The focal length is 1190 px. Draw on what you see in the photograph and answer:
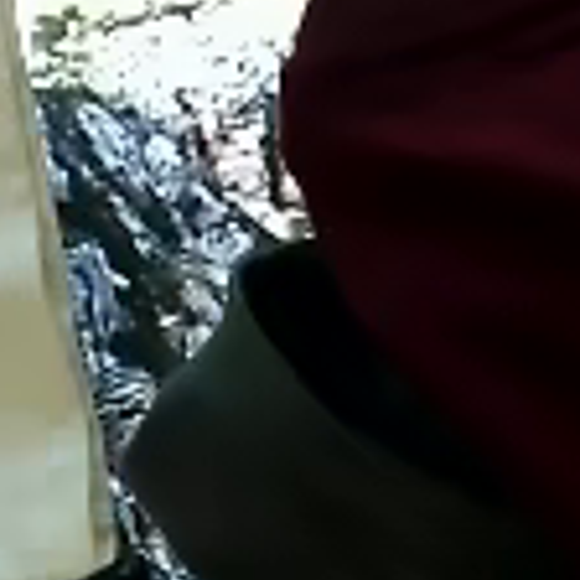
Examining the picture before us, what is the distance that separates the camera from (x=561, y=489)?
221mm

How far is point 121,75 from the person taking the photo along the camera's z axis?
0.331 meters

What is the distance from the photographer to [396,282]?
9.40 inches

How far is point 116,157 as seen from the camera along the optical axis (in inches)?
12.95

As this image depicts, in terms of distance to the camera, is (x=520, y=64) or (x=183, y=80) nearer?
(x=520, y=64)

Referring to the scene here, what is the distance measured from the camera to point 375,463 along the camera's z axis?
257 mm

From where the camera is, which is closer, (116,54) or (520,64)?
(520,64)

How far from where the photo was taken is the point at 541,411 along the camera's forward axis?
222 mm

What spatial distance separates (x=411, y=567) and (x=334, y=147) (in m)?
0.092

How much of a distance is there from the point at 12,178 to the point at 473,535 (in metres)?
0.159

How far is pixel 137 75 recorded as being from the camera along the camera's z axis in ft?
1.083

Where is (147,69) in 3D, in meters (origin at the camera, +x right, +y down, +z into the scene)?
(-0.038, -0.059, 0.330)

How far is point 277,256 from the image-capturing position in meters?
0.277

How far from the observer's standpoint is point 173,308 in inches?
12.73

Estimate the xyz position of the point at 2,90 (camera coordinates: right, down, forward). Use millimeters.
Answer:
(-76, -52, 326)

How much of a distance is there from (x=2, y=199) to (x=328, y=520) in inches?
5.11

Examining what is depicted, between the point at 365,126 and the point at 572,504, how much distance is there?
0.087 meters

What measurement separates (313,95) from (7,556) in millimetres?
152

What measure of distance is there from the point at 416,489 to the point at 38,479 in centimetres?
11.6

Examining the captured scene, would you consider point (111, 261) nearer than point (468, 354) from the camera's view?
No

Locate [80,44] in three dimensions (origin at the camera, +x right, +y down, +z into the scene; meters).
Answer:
(-0.056, -0.066, 0.332)
